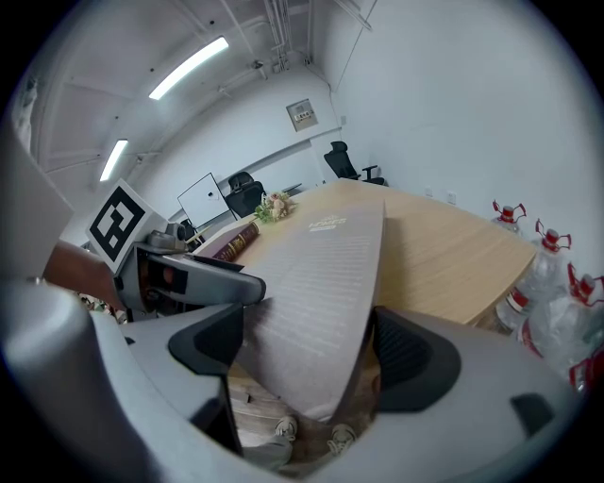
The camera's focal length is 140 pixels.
In camera coordinates, the surface at (288, 141) has a depth of 242.5 centimeters.
Between the surface at (416, 247) and the surface at (403, 280), the one that comes first in depth is the surface at (403, 280).
The surface at (266, 137) sits deeper in the scene than the surface at (232, 292), by 226.7 centimeters.
